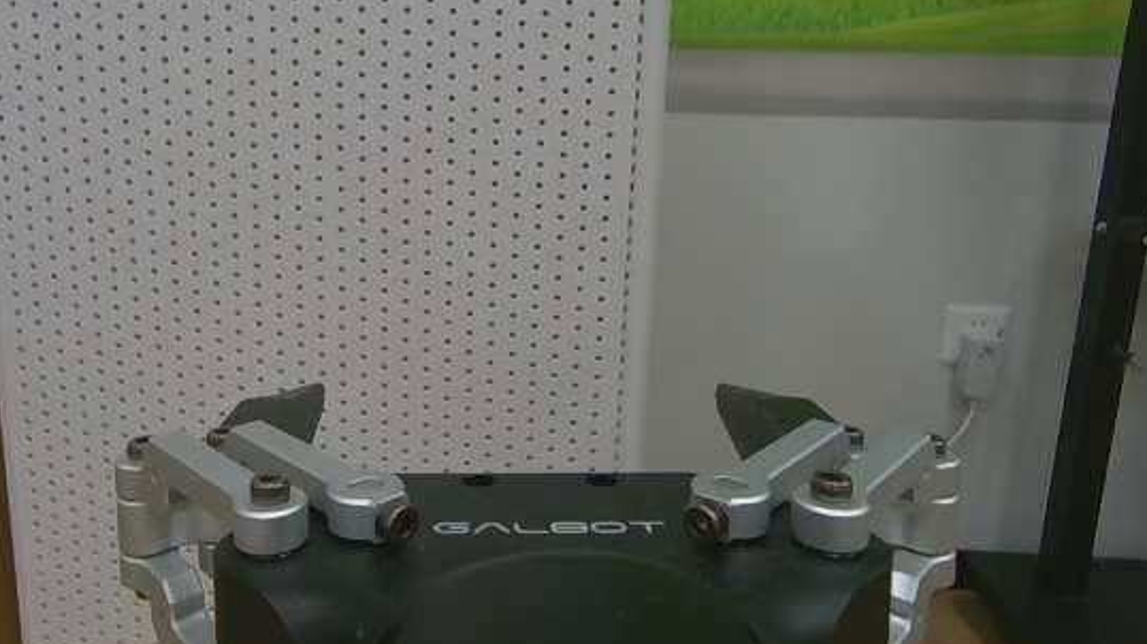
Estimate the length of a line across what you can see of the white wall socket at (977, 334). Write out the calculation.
Real span ≈ 8.1 cm
Edges: (943, 334), (1005, 334)
Span in the image = 1005 - 943 = 62 px
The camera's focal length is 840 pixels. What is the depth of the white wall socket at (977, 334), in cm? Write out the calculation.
Distance from the camera = focal length · real span / span in the image = 840 · 8.1 / 62 = 109.7 cm
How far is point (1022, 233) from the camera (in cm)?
113.3
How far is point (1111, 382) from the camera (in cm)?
101.0
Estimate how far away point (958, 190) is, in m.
1.13
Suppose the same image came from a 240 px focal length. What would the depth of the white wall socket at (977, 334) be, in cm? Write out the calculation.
Distance from the camera = focal length · real span / span in the image = 240 · 8.1 / 62 = 31.4 cm
